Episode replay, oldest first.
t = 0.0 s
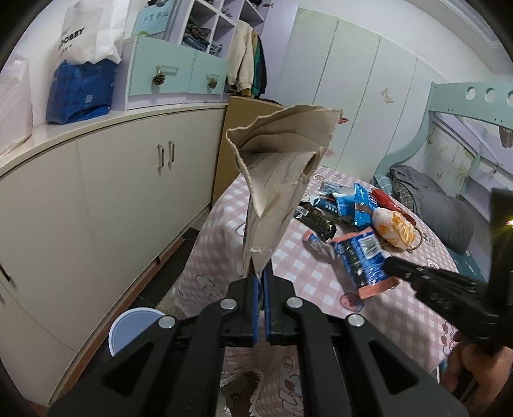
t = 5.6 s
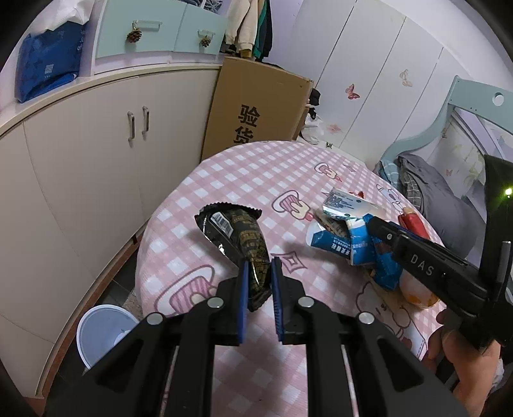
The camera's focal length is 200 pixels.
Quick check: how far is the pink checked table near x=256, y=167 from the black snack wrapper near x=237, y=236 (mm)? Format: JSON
{"value_mm": 160}
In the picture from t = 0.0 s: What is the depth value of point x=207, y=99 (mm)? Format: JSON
{"value_mm": 985}
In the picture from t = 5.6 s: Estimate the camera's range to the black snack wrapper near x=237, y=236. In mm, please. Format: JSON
{"value_mm": 128}
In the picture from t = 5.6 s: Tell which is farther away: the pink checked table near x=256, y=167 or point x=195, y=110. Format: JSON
{"value": "point x=195, y=110"}
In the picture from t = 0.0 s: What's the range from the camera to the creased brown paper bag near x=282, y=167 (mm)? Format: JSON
{"value_mm": 108}
